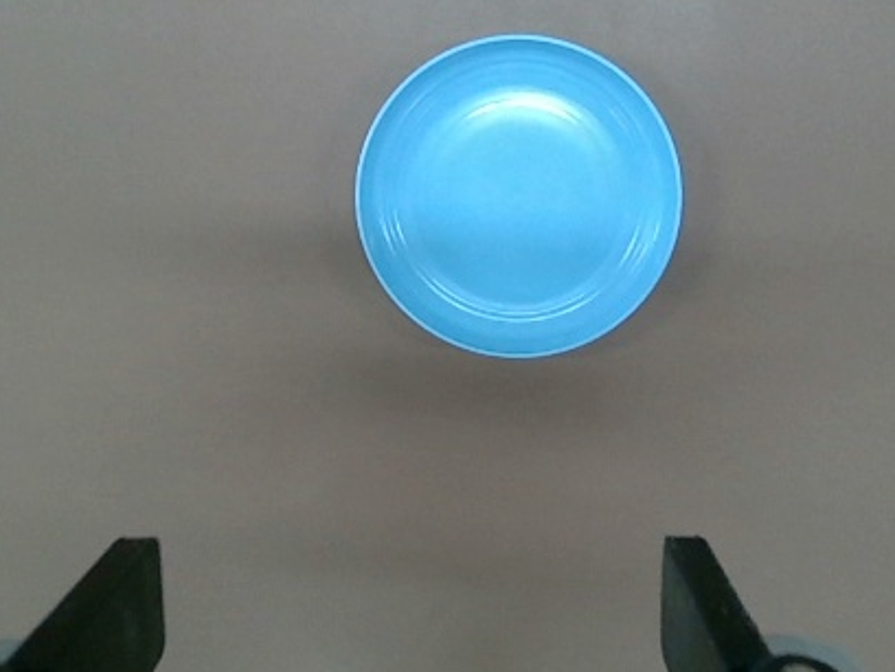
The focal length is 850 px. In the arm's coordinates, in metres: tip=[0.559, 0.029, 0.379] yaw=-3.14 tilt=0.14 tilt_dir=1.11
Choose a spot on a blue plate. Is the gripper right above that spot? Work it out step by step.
Blue plate: at (520, 194)
Spot straight below the gripper: (488, 204)
Gap right in the picture ~ 0.020 m
Gap up in the picture ~ 0.006 m
Picture right, in the arm's axes = (cos(yaw), sin(yaw)) = (cos(-3.14), sin(-3.14)) = (-1.000, -0.002)
Picture up, in the arm's axes = (-sin(yaw), cos(yaw)) = (0.002, -1.000)
Move = gap right * picture right + gap up * picture up = 0.020 * (-1.000, -0.002) + 0.006 * (0.002, -1.000) = (-0.020, -0.006) m
Target = tip + move = (0.559, 0.029) + (-0.020, -0.006) = (0.539, 0.023) m
Distance to move = sqrt((-0.020)**2 + (-0.006)**2) = 0.021 m
Lined up (within 0.02 m)? 0.021 >= 0.02, so no
